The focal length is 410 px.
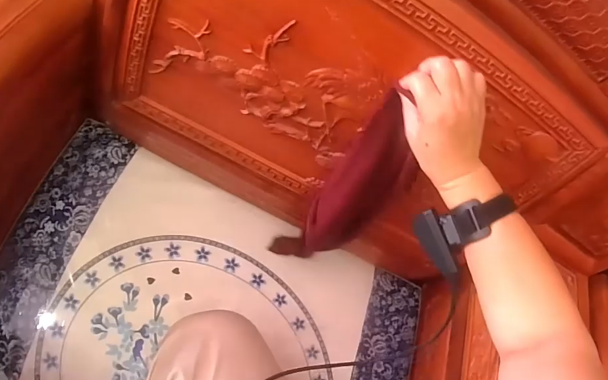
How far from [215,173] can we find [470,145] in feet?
1.255

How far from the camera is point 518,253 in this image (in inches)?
12.14

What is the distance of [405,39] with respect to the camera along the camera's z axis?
35.5 cm

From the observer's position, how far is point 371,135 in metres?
0.415

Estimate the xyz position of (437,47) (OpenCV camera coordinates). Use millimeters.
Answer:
(122, -137, 352)

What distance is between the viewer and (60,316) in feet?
1.491

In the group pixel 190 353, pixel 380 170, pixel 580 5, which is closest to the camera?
pixel 580 5

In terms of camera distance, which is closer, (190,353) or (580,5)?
(580,5)

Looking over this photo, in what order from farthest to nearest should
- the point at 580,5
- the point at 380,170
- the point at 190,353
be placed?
the point at 380,170
the point at 190,353
the point at 580,5

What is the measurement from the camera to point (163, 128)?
552mm

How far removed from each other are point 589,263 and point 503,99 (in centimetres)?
37.8

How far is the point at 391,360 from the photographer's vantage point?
62.2cm

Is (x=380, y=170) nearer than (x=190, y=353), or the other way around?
(x=190, y=353)

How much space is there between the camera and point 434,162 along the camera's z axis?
1.149 ft

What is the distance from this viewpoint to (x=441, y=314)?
0.637 meters

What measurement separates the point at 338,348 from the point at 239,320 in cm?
21.2

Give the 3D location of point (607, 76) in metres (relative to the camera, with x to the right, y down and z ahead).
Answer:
(0.289, -0.118, 0.302)

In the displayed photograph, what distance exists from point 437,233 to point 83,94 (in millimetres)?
549

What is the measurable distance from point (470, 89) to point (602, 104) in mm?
156

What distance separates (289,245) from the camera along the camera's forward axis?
593 mm

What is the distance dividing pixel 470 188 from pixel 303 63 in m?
0.208

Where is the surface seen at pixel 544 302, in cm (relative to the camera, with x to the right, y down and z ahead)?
(19.5, 9.1, 28.0)
